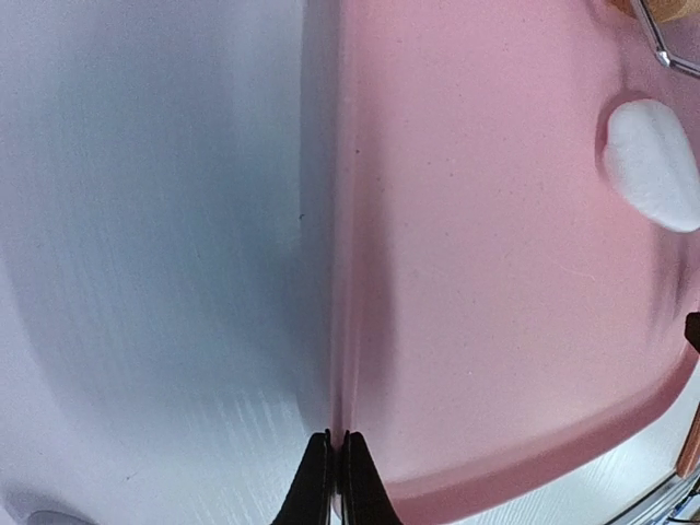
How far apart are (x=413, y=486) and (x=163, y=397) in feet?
0.314

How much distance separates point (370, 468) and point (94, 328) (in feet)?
0.277

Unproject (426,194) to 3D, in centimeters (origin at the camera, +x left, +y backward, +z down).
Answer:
(-2.3, -9.7, -1.6)

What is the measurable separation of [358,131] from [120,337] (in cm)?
8.7

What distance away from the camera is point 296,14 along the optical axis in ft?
0.260

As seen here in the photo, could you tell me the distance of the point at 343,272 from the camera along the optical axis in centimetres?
9.6

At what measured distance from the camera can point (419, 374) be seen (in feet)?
0.352

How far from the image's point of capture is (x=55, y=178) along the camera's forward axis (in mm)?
78

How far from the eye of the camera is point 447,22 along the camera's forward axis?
86mm

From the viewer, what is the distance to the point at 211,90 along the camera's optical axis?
81 mm

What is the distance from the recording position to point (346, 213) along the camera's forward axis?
93mm

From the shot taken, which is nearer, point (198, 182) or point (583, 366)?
point (198, 182)

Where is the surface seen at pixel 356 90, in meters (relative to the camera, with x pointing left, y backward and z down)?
(-0.004, -0.087, -0.041)

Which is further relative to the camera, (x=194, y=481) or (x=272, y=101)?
(x=194, y=481)

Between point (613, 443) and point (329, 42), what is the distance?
228 mm

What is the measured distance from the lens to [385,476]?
117 mm

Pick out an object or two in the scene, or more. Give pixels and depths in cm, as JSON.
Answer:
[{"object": "pink board", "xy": [481, 273], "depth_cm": 10.5}]

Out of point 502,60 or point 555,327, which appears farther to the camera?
point 555,327
